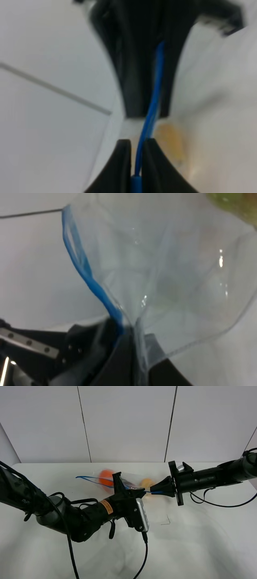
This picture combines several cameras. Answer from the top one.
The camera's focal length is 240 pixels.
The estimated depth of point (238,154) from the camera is 9.7in.
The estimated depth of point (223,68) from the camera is 12.5in.
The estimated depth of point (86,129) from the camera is 21.2in.
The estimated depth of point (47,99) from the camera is 20.1in.
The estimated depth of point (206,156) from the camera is 11.0in.
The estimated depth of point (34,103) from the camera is 19.8in.
